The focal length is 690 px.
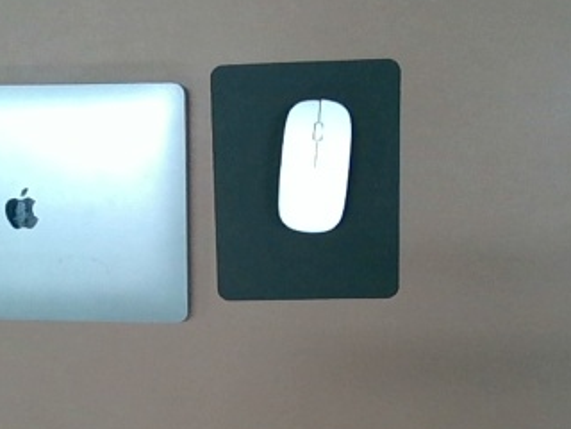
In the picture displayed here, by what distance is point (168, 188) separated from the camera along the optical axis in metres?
0.616

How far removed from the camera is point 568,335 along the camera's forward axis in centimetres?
63.5

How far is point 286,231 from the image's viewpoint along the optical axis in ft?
2.061

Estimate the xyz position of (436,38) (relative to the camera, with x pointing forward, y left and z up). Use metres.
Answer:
(0.617, -0.127, 0.148)

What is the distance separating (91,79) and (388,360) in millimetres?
369

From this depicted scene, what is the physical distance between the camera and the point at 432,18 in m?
0.615

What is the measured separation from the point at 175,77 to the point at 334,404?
0.331 metres

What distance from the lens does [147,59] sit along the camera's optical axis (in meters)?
0.617

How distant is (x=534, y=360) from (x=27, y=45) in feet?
1.764

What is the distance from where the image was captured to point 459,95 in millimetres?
620

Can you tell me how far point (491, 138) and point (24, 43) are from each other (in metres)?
0.419

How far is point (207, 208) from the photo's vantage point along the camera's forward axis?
62.7 cm

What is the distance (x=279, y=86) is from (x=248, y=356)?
245 millimetres

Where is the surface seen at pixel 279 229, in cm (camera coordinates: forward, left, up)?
(62.8, 0.6, -1.5)

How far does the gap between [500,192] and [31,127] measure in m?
0.420

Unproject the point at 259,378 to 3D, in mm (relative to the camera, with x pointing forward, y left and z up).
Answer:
(639, 25, -154)

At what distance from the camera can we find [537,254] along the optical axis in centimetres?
63.0

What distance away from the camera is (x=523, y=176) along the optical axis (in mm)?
625
